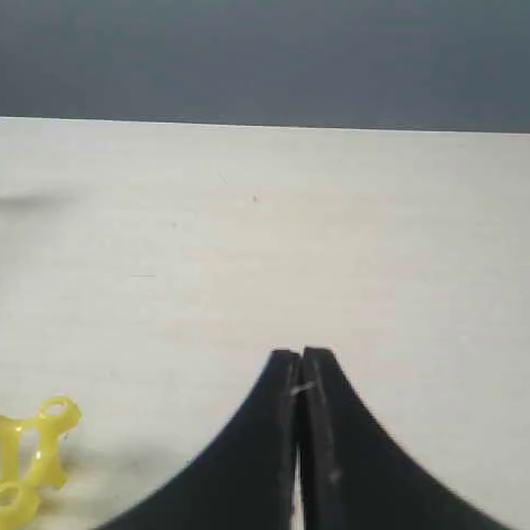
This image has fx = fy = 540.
The gap between the jaw tips and the yellow tray at (9, 457) is about nine inches.
